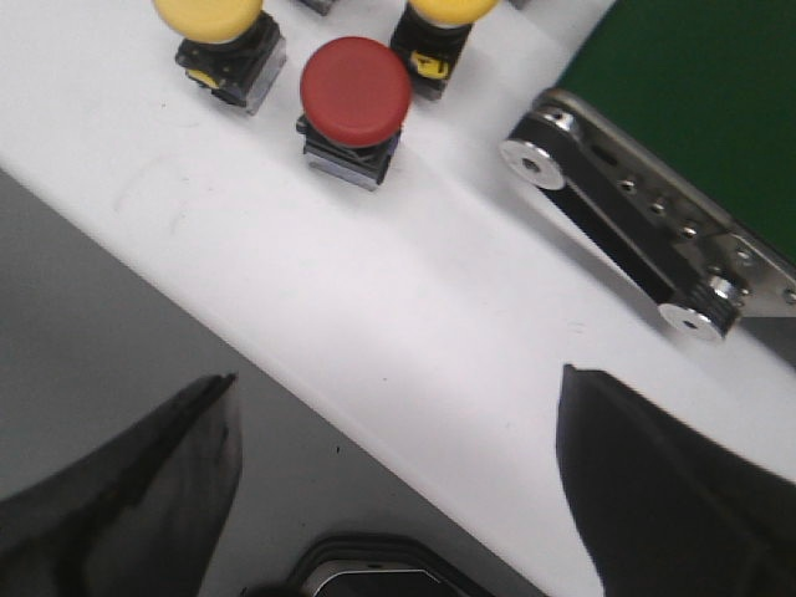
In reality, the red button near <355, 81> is 0.038 m wide.
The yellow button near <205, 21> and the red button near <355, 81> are 0.053 m apart.
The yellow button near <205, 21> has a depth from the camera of 0.206 m.
